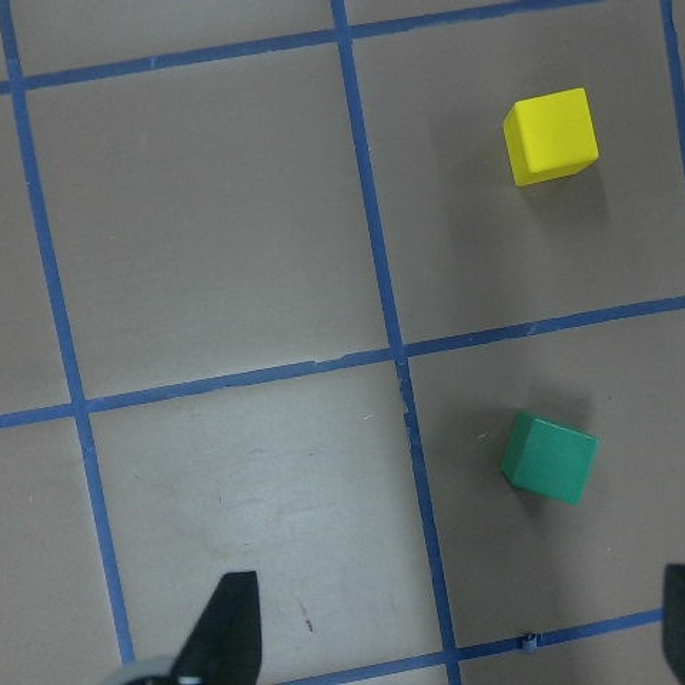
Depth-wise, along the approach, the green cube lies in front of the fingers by 288 mm.
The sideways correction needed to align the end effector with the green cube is 83 mm right.
